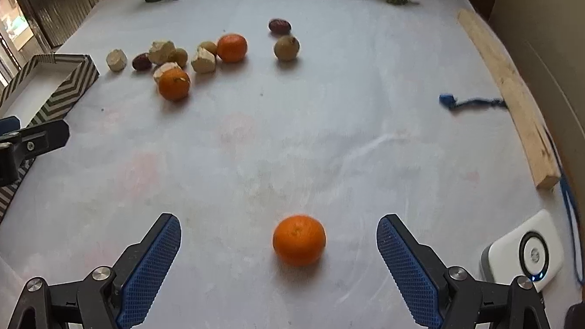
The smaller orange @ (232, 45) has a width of 3 cm.
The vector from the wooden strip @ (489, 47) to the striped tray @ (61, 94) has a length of 56 cm.
